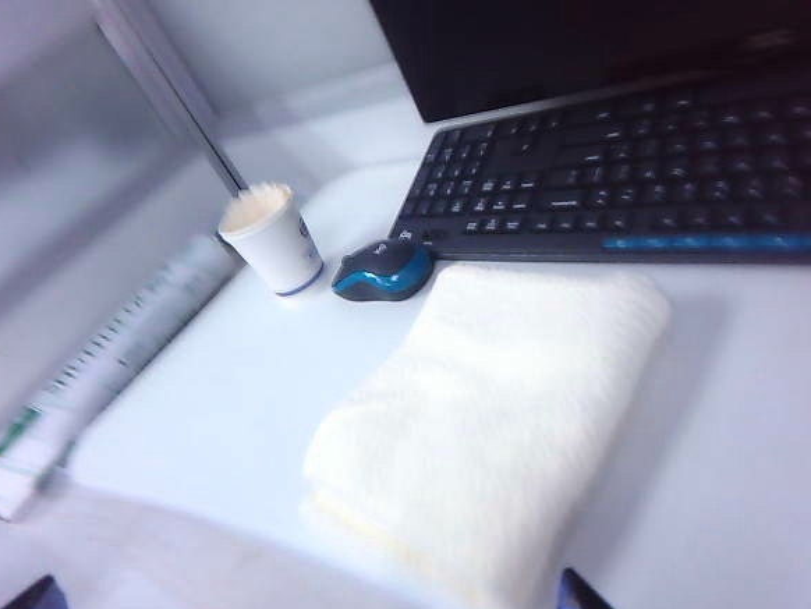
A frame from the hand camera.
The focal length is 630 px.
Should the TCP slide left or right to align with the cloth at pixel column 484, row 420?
The cloth at pixel column 484, row 420? right.
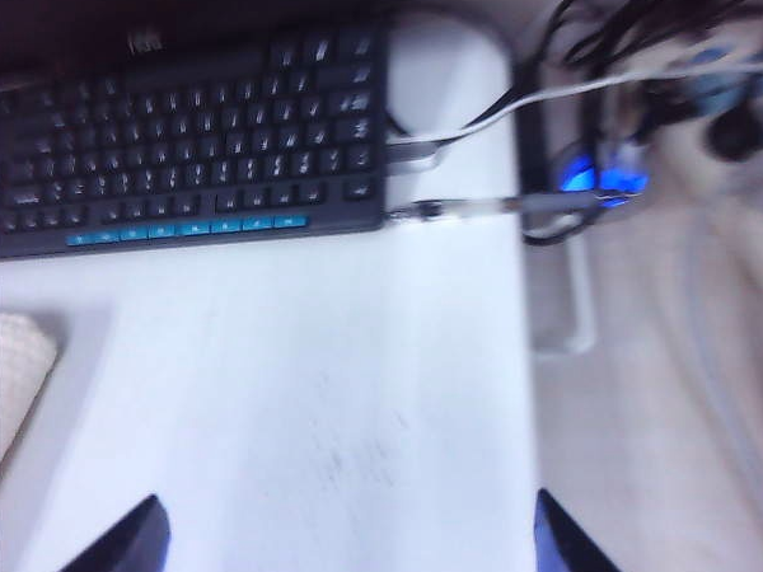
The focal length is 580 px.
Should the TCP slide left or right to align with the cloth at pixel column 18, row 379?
The cloth at pixel column 18, row 379? left.
